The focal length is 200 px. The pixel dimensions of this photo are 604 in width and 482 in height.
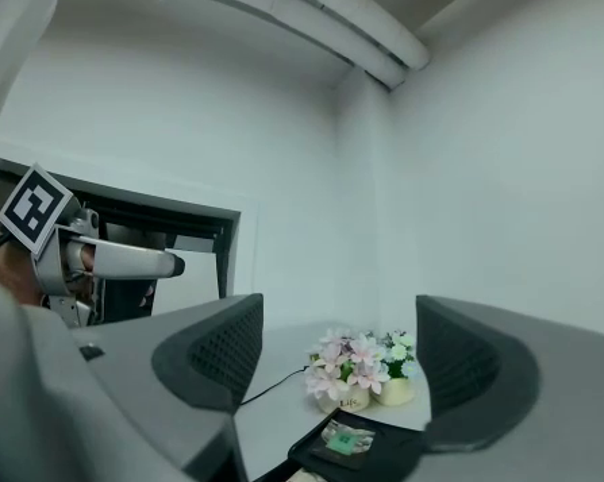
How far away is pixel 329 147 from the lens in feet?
4.340

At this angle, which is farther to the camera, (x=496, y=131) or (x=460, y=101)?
(x=460, y=101)

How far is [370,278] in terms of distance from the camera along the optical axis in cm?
99.4

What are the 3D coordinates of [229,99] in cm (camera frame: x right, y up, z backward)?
(-47.9, 83.7, -103.8)

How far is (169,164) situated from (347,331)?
1076 mm

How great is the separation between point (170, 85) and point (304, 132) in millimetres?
899

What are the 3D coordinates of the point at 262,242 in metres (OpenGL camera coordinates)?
(-0.210, -0.010, -1.107)

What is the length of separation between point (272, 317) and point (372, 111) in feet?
4.364

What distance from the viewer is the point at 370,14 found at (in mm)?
591

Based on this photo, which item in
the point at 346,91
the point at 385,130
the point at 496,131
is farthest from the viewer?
the point at 346,91

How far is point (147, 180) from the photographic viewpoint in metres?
0.864

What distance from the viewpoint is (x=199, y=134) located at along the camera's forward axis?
0.976 metres

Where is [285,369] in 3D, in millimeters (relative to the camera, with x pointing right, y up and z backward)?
(-64, -436, -666)

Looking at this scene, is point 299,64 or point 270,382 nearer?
point 270,382

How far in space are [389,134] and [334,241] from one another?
0.769m

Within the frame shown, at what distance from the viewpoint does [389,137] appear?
1056 mm

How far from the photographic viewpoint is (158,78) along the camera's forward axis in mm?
856

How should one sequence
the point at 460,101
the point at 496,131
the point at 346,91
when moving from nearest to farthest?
the point at 496,131 < the point at 460,101 < the point at 346,91

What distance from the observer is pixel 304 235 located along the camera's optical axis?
1.212 m

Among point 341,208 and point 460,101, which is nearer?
point 460,101

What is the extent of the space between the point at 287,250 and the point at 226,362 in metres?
1.092

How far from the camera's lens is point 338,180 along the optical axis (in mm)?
1301

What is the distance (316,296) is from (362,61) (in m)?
1.492
